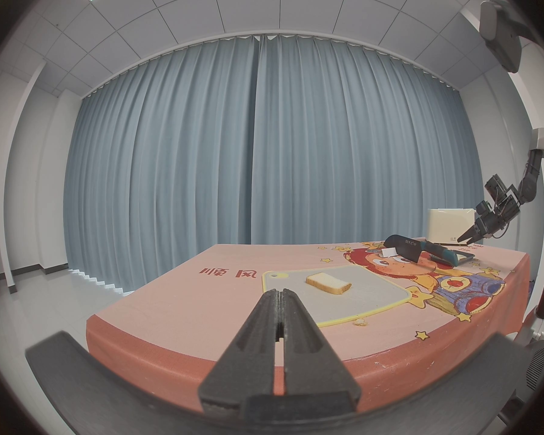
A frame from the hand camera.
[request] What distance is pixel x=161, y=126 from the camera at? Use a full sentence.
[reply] Along the camera's viewing axis, pixel x=161, y=126 is 115.8 centimeters out.
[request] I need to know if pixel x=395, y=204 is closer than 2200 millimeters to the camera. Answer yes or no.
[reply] Yes.
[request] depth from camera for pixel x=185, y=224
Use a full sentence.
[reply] Along the camera's viewing axis, pixel x=185, y=224 is 123.6 centimeters out.
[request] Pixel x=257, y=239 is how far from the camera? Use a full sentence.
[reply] The distance from the camera to pixel x=257, y=239 is 116.8 centimeters.
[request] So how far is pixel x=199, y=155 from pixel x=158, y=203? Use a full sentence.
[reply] The Euclidean distance from pixel x=199, y=155 to pixel x=158, y=203 measures 56.8 centimeters.
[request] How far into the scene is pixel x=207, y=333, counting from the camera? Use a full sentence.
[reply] In this image, the depth of pixel x=207, y=333 is roughly 16.5 centimeters.
